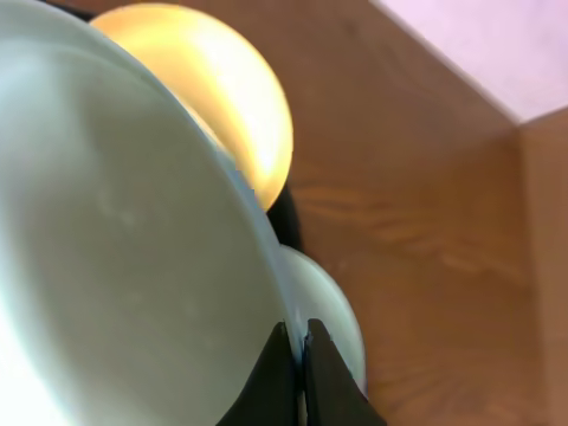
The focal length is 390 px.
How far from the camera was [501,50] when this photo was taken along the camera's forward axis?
60.6cm

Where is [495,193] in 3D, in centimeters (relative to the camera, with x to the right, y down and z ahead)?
(35.7, -3.3, 64.0)

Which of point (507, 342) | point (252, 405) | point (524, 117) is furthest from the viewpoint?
point (524, 117)

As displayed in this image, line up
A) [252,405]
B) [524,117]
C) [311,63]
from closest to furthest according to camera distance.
[252,405], [311,63], [524,117]

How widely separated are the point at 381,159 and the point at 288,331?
42.8cm

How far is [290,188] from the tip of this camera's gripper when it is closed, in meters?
0.300

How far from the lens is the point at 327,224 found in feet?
1.326

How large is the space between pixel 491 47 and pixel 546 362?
0.505m

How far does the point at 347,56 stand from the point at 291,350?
0.480 metres

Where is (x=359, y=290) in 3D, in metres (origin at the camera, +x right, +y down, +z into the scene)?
(0.080, 0.083, 0.409)

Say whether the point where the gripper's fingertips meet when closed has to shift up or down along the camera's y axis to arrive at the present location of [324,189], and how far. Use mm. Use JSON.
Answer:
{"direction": "up", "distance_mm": 59}

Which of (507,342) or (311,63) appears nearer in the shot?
(311,63)

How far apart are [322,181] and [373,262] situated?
0.108 metres

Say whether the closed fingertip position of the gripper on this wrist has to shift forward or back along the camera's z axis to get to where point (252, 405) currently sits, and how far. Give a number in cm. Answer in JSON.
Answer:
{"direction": "back", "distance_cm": 3.6}

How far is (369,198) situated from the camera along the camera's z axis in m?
0.453

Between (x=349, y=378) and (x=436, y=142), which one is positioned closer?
(x=349, y=378)

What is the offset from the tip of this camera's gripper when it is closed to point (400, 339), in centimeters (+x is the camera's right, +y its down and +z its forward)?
(12.9, 10.6, 33.2)

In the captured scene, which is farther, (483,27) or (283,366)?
(483,27)

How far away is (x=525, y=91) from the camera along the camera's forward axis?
681 millimetres

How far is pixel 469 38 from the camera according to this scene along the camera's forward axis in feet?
1.955

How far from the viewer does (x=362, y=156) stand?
18.26 inches

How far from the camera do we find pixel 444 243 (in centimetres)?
51.9

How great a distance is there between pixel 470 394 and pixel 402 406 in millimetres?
129

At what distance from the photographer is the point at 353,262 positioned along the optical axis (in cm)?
41.3

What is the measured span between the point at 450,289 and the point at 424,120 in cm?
24.6

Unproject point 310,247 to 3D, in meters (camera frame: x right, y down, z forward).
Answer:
(0.027, 0.035, 0.385)

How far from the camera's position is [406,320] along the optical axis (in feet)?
1.441
